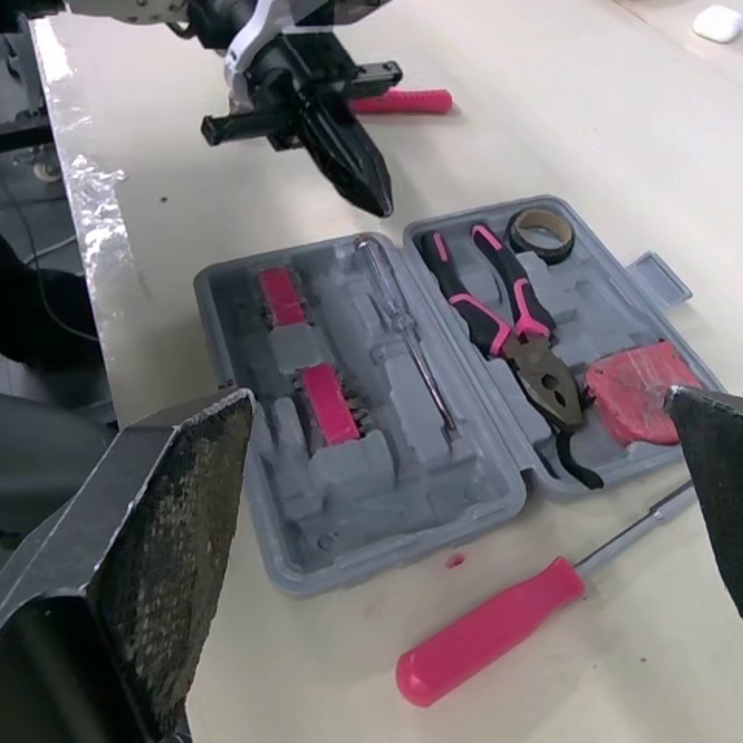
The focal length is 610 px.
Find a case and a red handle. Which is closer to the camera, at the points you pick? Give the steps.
Case: pixel (345, 511), depth ≈ 27.4 cm
Red handle: pixel (493, 627), depth ≈ 24.5 cm
Compare the depths: 24.5 < 27.4
Answer: red handle
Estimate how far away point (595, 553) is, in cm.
27.6
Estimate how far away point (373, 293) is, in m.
0.350
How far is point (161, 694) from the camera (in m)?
0.065
